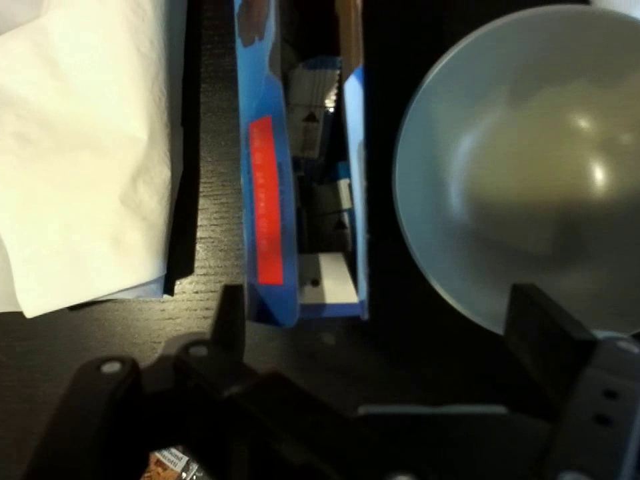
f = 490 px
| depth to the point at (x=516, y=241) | 29.0 cm |
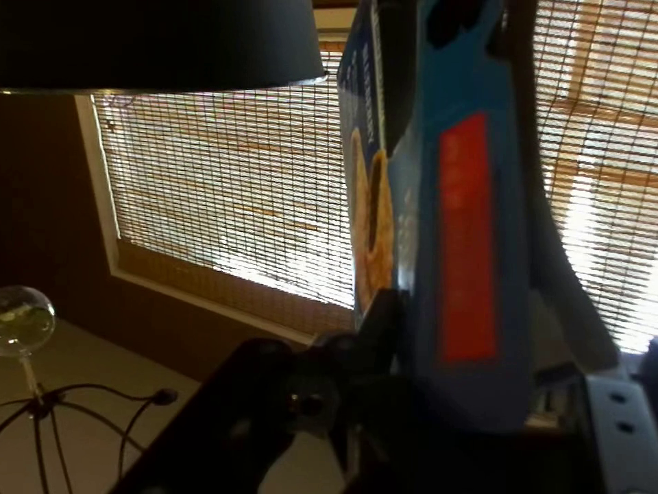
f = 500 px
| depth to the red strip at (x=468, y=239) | 10.3 cm |
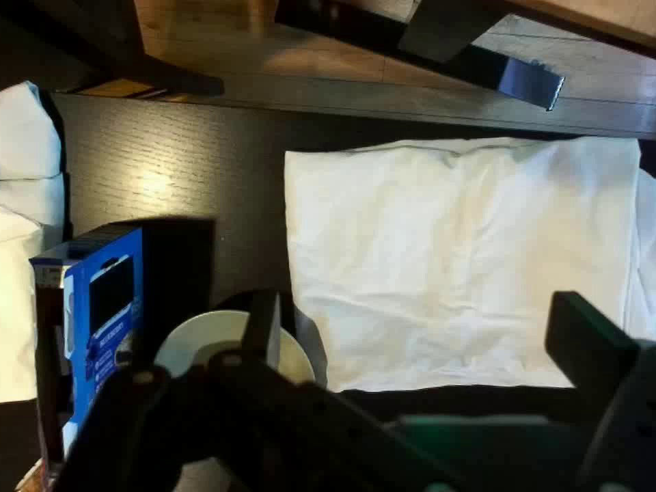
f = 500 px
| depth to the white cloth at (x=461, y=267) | 49.7 cm |
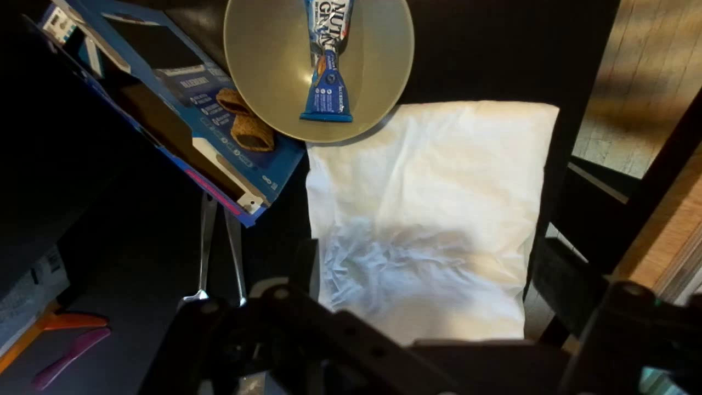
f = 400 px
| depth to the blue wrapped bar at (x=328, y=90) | 37.7 cm |
